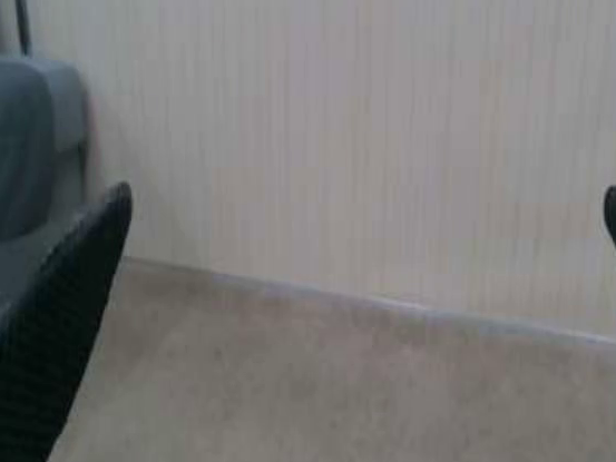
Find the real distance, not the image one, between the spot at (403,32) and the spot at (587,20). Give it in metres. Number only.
0.238
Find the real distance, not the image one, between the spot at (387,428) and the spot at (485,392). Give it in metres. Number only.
0.146
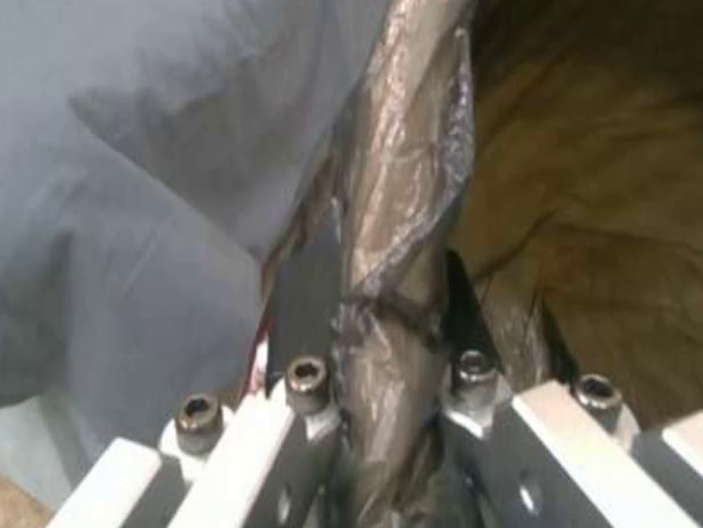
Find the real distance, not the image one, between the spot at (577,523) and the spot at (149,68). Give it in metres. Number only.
0.337
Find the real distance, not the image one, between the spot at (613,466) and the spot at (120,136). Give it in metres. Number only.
0.306
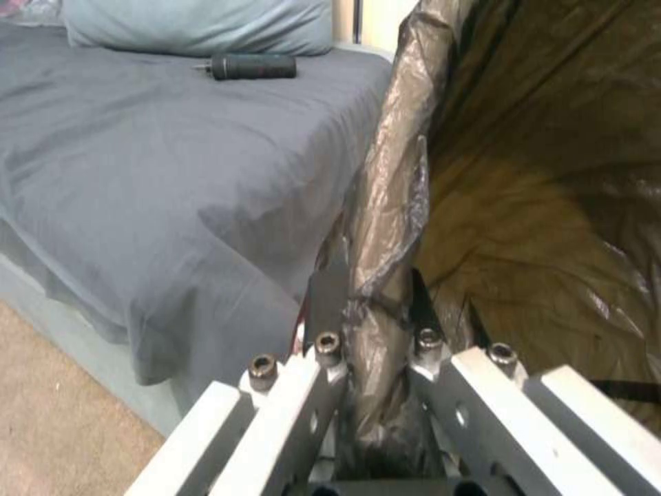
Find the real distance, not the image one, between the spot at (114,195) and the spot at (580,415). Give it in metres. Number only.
0.408
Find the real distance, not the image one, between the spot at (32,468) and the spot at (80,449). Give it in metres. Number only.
0.057
